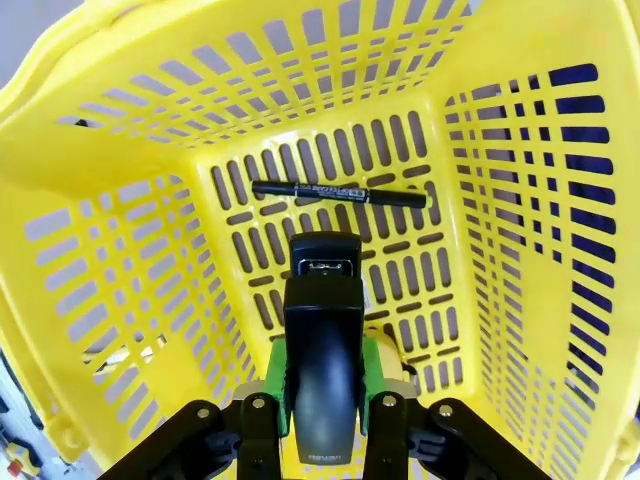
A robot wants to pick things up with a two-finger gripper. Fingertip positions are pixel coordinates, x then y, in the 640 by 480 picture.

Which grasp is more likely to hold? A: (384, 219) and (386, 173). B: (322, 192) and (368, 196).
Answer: A

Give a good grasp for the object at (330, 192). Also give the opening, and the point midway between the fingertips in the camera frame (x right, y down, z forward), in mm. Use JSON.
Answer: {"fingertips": [[343, 229], [347, 158]], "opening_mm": 53, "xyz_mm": [18, -40, 264]}

